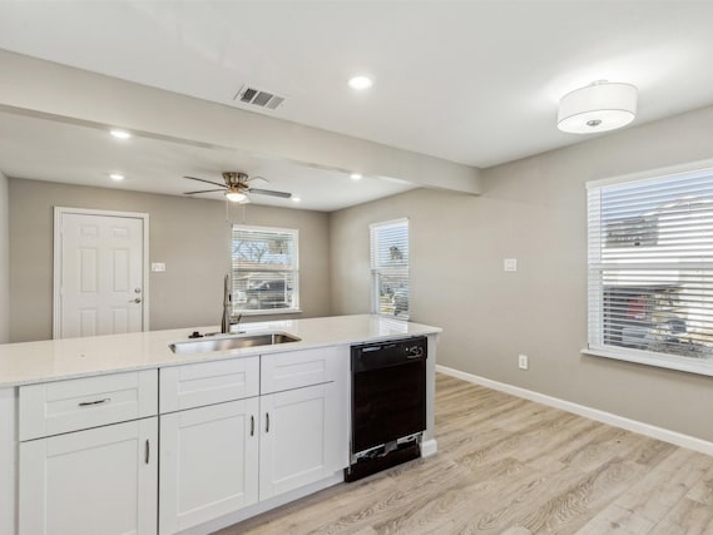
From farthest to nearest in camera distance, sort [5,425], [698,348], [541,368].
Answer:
[541,368]
[698,348]
[5,425]

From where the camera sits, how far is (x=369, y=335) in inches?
93.7

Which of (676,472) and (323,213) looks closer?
(676,472)

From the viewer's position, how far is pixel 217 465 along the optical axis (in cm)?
181

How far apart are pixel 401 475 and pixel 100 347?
1948mm

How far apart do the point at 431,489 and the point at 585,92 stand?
257 centimetres

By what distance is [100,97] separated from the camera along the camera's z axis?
2088 millimetres

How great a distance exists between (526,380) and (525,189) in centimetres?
193

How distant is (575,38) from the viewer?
188 cm

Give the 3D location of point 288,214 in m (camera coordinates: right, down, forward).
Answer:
(-1.16, -0.90, 6.21)

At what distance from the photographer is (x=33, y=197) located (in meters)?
4.23

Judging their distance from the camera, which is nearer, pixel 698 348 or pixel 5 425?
pixel 5 425

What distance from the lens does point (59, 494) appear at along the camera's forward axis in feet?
4.87

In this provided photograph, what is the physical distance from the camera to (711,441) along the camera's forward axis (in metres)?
2.63

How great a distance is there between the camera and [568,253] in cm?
339

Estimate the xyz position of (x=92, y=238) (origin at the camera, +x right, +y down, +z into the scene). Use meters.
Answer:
(-3.36, -0.37, 4.55)

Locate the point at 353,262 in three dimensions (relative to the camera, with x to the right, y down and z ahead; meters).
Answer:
(-0.05, -0.08, 6.09)

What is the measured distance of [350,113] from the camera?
8.79 ft

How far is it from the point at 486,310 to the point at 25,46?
13.8 ft

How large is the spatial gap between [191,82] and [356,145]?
1387mm

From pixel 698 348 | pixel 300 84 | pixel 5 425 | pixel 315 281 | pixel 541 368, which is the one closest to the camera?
pixel 5 425

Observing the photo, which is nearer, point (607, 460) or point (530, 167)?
point (607, 460)

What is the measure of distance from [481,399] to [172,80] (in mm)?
3770
